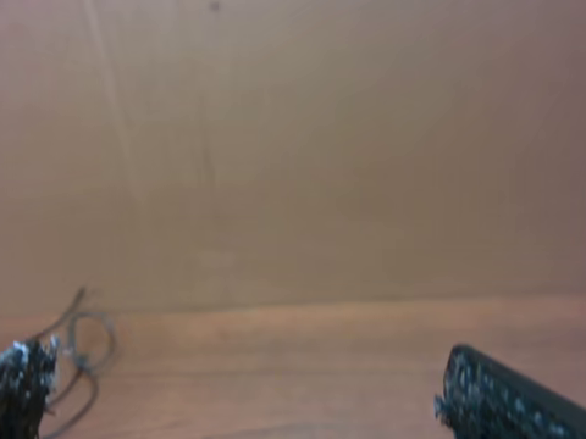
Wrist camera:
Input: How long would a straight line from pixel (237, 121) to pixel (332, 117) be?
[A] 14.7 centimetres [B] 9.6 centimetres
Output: [A] 14.7 centimetres
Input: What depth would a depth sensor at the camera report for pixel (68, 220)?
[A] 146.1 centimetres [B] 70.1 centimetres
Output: [B] 70.1 centimetres
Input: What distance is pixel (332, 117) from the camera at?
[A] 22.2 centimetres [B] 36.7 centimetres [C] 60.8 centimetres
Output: [C] 60.8 centimetres
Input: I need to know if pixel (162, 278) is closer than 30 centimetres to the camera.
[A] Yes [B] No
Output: [B] No
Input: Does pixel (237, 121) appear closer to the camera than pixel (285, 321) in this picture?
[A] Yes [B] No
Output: [A] Yes
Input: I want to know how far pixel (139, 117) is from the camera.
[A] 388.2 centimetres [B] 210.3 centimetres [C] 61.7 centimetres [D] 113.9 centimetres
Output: [C] 61.7 centimetres
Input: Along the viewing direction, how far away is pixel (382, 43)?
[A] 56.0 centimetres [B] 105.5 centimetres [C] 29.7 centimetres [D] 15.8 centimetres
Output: [A] 56.0 centimetres
